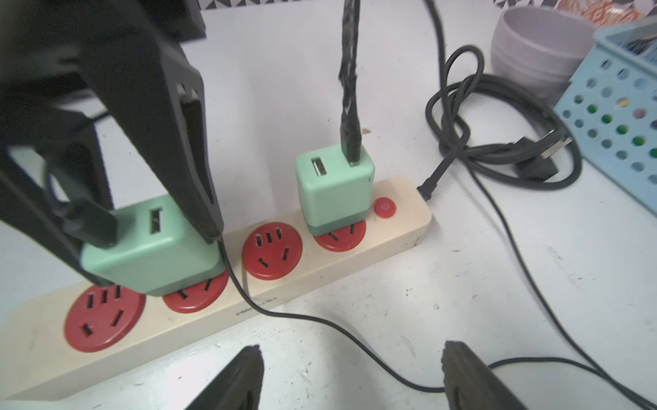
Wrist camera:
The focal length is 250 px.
Tell me the distance from the viewpoint to the point at (427, 310). 168mm.
From where the camera is, is the point at (142, 132) the more distant one compared to the point at (583, 294)? Yes or no? No.
From where this photo was taken, how far away is the point at (294, 321)? 162mm.
